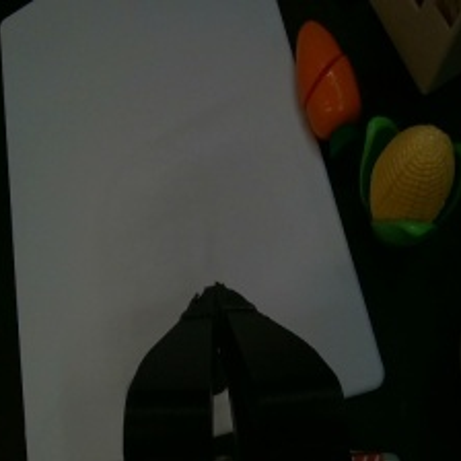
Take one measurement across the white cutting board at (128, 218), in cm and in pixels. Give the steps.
Actual span ≈ 27.7 cm
Opposite edges: (16, 251), (322, 163)
Apparent span = √((322 − 16)² + (251 − 163)²) = 318 px
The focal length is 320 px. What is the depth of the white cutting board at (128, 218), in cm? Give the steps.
Distance = focal length × actual span / apparent span = 320 × 27.7 / 318 = 27.9 cm
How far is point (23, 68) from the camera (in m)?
0.35
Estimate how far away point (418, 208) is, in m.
0.18
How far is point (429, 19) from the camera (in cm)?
20.7
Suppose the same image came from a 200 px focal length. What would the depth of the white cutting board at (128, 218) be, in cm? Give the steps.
Distance = focal length × actual span / apparent span = 200 × 27.7 / 318 = 17.4 cm
